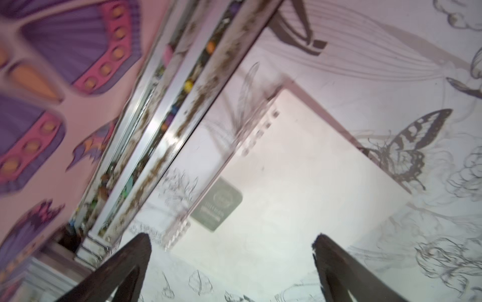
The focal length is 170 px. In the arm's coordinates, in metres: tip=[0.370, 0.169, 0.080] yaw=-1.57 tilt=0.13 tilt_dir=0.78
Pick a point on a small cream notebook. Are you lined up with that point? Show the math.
Small cream notebook: at (310, 187)
Spot straight below the gripper: (239, 180)
Gap right in the image ~ 0.064 m
Gap up in the image ~ -0.004 m
Image right, in the arm's axes = (cos(yaw), sin(yaw)) = (cos(-1.57), sin(-1.57)) = (0.001, -1.000)
Image up, in the arm's axes = (-sin(yaw), cos(yaw)) = (1.000, 0.001)
Move = gap right * image right + gap up * image up = 0.064 * (0.001, -1.000) + (-0.004) * (1.000, 0.001) = (-0.004, -0.064) m
New position = tip + move = (0.370, 0.169) + (-0.004, -0.064) = (0.366, 0.105) m
Length of the move = sqrt((-0.004)**2 + (-0.064)**2) = 0.064 m
Lined up (within 0.02 m)? 0.064 >= 0.02, so no
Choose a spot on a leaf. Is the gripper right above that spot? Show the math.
Leaf: at (199, 283)
Spot straight below the gripper: (239, 180)
Gap right in the image ~ -0.053 m
Gap up in the image ~ -0.162 m
Image right, in the arm's axes = (cos(yaw), sin(yaw)) = (cos(-1.57), sin(-1.57)) = (0.001, -1.000)
Image up, in the arm's axes = (-sin(yaw), cos(yaw)) = (1.000, 0.001)
Move = gap right * image right + gap up * image up = -0.053 * (0.001, -1.000) + (-0.162) * (1.000, 0.001) = (-0.162, 0.053) m
New position = tip + move = (0.370, 0.169) + (-0.162, 0.053) = (0.208, 0.222) m
Length of the move = sqrt((-0.162)**2 + 0.053**2) = 0.170 m
Lined up (within 0.02 m)? 0.170 >= 0.02, so no
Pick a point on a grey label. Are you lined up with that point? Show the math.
Grey label: at (223, 197)
Spot straight below the gripper: (239, 180)
Gap right in the image ~ -0.015 m
Gap up in the image ~ -0.019 m
Image right, in the arm's axes = (cos(yaw), sin(yaw)) = (cos(-1.57), sin(-1.57)) = (0.001, -1.000)
Image up, in the arm's axes = (-sin(yaw), cos(yaw)) = (1.000, 0.001)
Move = gap right * image right + gap up * image up = -0.015 * (0.001, -1.000) + (-0.019) * (1.000, 0.001) = (-0.019, 0.015) m
New position = tip + move = (0.370, 0.169) + (-0.019, 0.015) = (0.351, 0.184) m
Length of the move = sqrt((-0.019)**2 + 0.015**2) = 0.024 m
Lined up (within 0.02 m)? 0.024 >= 0.02, so no
